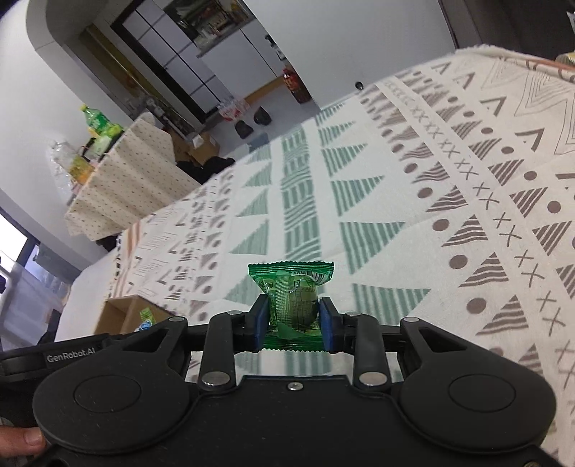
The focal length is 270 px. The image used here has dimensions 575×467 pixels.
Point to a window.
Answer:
(14, 248)

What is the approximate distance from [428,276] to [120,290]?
2.463 feet

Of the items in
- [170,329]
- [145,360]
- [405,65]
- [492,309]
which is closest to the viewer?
[145,360]

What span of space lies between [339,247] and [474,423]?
10.58 inches

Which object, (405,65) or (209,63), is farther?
(209,63)

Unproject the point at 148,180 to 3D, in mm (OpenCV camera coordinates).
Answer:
(-553, -210, 897)

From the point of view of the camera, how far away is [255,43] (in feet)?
6.688

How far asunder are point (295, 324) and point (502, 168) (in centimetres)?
27.4

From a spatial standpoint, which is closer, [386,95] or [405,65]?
[386,95]

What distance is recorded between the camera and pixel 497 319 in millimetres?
162

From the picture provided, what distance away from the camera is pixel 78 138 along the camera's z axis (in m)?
1.335

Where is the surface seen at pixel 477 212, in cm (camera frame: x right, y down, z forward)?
(18.4, -2.4, 22.4)

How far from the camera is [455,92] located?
320 millimetres

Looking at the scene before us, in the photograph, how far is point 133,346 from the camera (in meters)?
0.069

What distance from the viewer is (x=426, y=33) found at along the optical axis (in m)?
1.014

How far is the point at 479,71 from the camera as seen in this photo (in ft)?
0.994

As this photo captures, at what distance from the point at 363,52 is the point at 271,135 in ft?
2.792

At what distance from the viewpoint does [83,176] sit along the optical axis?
743 mm
